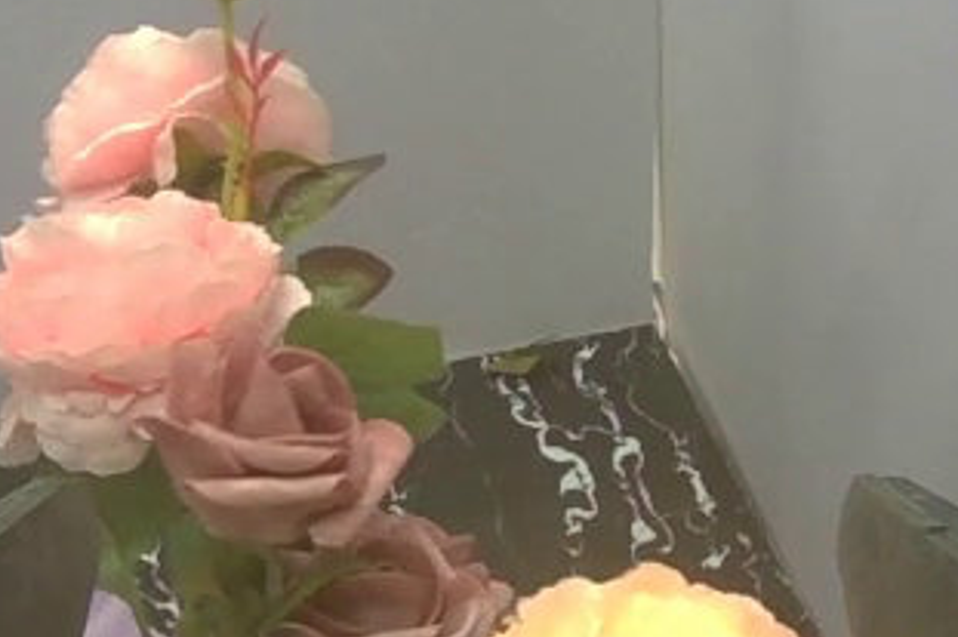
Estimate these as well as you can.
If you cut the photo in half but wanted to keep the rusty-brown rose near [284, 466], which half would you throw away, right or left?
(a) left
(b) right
b
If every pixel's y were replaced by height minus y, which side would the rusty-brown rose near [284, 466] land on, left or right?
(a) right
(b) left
b
